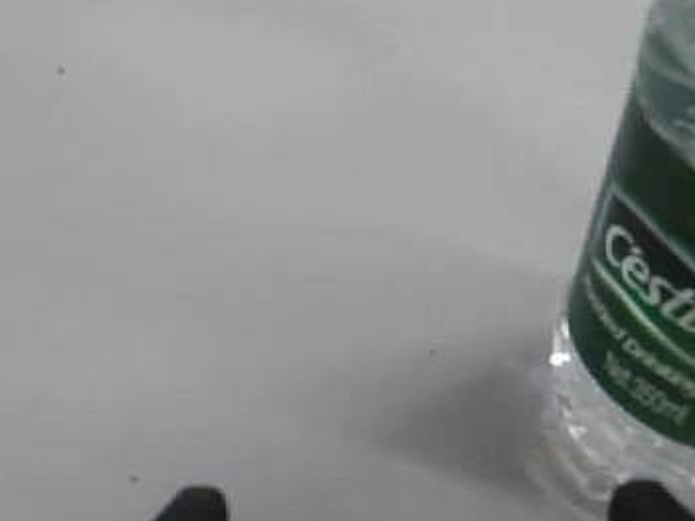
<question>Can you tell how far pixel <444, 173> is from the camera in cm? Roughly is fine. Return JSON.</question>
<answer>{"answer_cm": 26}</answer>
<question>Find out if pixel <452, 428> is farther than 37 cm from the camera
Return JSON.</question>
<answer>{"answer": false}</answer>
<question>Say the depth of pixel <62, 268>. Report lengths in cm. Roughly is fine. Return JSON.</question>
<answer>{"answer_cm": 23}</answer>
<question>please estimate depth for pixel <501, 343>
Report lengths in cm. Roughly is fine. Return JSON.</question>
<answer>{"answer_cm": 21}</answer>
